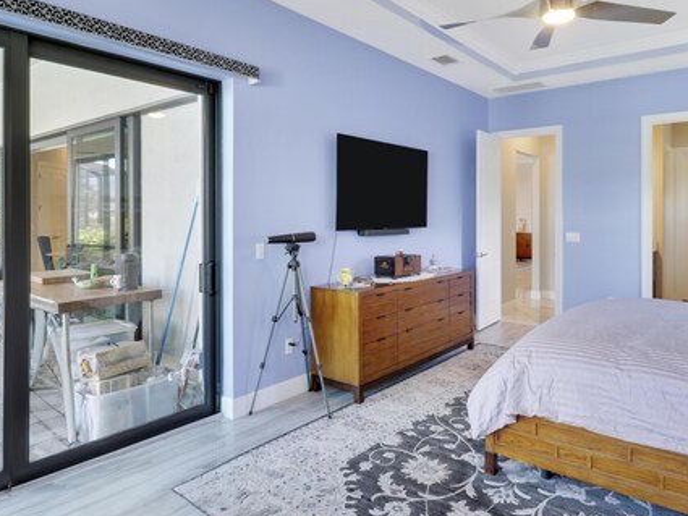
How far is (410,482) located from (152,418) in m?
1.65

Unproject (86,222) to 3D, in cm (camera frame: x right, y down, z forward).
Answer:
(-147, -21, 297)

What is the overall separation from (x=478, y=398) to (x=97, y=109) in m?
2.63

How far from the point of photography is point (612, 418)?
6.85 ft

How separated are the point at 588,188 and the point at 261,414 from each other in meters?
4.12

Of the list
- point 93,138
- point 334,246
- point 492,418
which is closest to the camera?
point 492,418

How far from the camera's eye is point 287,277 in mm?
3625

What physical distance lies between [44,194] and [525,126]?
492 centimetres

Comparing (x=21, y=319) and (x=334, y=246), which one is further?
(x=334, y=246)

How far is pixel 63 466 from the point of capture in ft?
8.87

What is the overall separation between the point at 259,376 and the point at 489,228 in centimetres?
328

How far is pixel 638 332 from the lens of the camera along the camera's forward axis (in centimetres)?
249

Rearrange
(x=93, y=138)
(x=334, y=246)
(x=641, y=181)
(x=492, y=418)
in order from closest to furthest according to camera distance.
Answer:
(x=492, y=418) < (x=93, y=138) < (x=334, y=246) < (x=641, y=181)

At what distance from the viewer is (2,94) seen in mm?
2429

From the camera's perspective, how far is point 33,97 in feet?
8.28

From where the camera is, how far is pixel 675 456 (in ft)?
6.58

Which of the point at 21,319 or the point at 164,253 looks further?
the point at 164,253

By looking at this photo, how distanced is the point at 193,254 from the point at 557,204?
4064mm

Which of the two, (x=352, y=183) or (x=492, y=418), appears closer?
(x=492, y=418)

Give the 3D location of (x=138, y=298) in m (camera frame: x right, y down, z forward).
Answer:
(-1.29, 0.25, 3.26)

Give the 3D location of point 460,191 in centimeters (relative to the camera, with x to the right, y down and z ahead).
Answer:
(134, -77, 557)

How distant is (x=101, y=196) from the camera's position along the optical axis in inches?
121

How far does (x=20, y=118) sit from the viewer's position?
2473 millimetres
